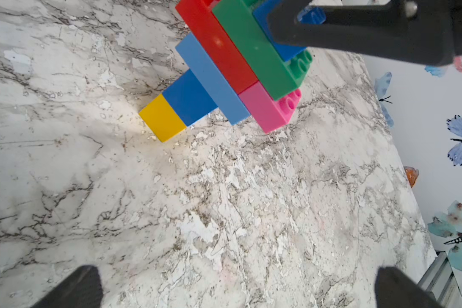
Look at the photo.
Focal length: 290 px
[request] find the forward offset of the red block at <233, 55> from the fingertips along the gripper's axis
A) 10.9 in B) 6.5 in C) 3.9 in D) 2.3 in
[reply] C
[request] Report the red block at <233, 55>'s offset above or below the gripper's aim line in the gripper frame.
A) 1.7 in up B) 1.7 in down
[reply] A
